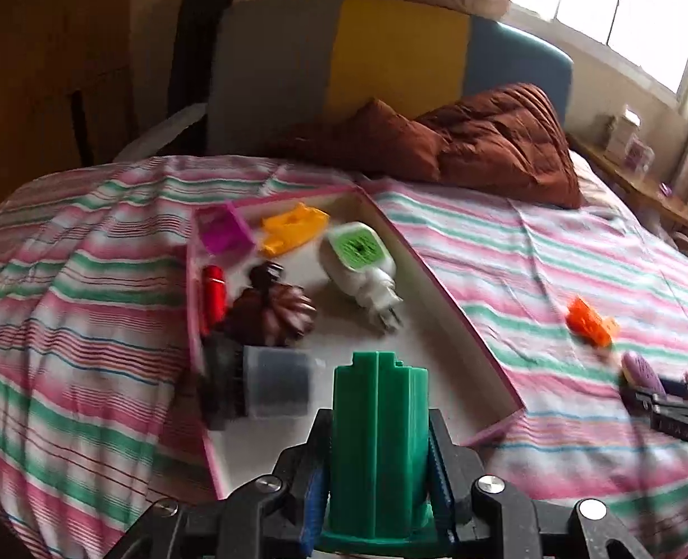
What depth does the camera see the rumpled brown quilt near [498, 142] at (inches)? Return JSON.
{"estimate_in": 20}
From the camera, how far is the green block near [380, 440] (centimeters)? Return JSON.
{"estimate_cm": 8}
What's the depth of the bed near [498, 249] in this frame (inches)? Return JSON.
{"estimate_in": 15}
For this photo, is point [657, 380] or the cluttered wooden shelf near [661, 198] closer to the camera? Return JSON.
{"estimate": "point [657, 380]"}
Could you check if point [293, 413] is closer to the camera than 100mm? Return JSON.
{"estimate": false}
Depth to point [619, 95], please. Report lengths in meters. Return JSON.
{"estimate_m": 0.98}
